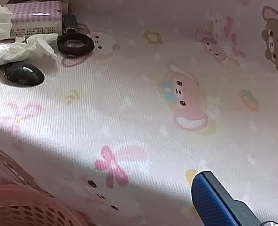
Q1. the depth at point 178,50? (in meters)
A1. Approximately 0.286 meters

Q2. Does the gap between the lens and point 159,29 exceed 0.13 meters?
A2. Yes

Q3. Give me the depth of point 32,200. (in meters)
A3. Approximately 0.356 meters

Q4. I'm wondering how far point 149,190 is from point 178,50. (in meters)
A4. Approximately 0.181 meters

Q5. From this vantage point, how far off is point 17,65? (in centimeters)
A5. Approximately 20.7 centimeters

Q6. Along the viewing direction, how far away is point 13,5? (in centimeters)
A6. Approximately 25.8 centimeters

